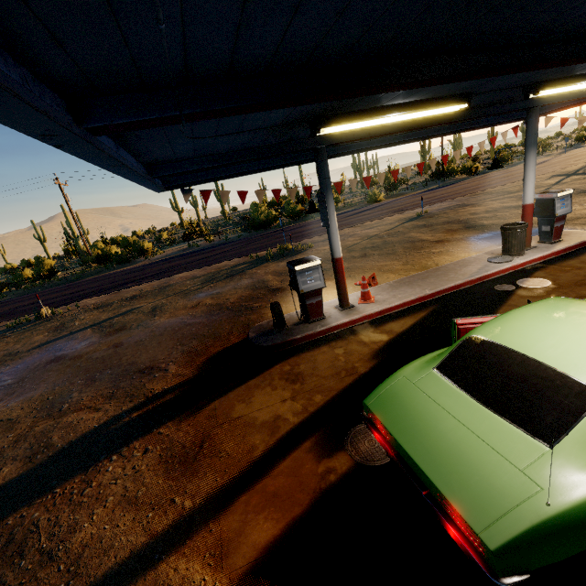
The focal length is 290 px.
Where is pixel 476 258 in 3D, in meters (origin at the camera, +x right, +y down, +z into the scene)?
(5.76, -1.08, 9.19)

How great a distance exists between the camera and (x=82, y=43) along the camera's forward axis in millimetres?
1614

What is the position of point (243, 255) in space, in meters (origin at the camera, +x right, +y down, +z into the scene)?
(-2.94, -2.18, 17.25)

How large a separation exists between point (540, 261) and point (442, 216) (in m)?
8.47

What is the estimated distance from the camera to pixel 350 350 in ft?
20.1

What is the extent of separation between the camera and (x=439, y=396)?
3.02 meters

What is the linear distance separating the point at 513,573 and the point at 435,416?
1.12 m

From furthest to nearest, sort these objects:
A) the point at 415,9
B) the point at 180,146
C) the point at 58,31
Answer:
the point at 180,146 > the point at 415,9 > the point at 58,31

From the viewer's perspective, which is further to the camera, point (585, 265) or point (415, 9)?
point (585, 265)

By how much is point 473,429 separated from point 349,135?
612 cm

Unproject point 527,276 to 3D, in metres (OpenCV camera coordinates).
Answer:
(6.15, -0.42, 7.68)

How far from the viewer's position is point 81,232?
26594mm

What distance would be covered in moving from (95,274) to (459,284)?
89.1ft

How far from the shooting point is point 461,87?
4.65 m

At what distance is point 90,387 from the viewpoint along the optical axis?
6898 millimetres

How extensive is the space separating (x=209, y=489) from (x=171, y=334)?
5851mm

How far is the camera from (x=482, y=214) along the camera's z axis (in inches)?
576

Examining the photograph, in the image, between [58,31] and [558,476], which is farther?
[558,476]

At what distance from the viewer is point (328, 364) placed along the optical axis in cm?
579

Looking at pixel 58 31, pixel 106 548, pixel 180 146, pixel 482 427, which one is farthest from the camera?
pixel 180 146

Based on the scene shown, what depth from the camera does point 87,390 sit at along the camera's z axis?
6.80 meters

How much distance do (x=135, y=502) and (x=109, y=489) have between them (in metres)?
0.54

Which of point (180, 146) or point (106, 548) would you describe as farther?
point (180, 146)
